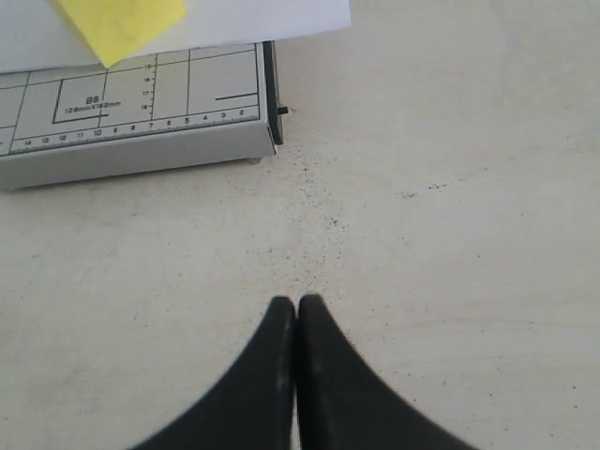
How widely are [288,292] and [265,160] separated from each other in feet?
0.274

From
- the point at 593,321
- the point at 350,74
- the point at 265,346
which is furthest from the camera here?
the point at 350,74

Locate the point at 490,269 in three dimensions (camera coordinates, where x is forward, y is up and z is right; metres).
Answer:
(0.232, -0.031, 0.096)

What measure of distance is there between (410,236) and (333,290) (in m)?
0.050

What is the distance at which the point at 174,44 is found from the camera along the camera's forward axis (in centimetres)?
28.0

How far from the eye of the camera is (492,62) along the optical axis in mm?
289

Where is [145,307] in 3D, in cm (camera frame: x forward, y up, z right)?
(24.9, -5.4, -8.2)

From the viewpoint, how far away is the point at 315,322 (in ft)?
0.326

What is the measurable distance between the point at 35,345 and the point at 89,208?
0.081 m

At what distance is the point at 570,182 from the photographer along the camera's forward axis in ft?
0.808

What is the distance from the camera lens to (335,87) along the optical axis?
0.978 ft

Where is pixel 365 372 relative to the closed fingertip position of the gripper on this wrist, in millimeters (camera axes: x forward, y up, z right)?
(-39, 3, 12)

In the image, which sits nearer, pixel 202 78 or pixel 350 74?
pixel 202 78

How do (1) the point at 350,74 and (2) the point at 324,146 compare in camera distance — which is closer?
(2) the point at 324,146

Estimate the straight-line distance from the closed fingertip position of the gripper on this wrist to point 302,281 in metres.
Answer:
0.123

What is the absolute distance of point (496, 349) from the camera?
0.215m

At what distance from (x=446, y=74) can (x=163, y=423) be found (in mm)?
252

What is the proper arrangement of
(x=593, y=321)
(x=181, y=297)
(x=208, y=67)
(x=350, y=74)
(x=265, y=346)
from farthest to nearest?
(x=350, y=74) → (x=208, y=67) → (x=181, y=297) → (x=593, y=321) → (x=265, y=346)

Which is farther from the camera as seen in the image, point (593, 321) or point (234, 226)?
point (234, 226)

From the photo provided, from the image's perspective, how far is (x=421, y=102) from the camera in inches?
11.14

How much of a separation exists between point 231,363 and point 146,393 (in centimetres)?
4.3

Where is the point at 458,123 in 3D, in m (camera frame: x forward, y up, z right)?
(0.272, 0.049, 0.094)

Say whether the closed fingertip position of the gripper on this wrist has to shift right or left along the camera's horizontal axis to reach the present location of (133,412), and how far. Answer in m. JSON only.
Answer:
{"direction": "left", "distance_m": 0.079}

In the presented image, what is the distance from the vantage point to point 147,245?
0.265 m

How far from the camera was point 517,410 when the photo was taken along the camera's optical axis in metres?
0.203

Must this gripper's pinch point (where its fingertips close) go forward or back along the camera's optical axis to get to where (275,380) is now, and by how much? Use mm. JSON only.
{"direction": "back", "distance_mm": 42}

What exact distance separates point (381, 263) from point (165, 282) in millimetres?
117
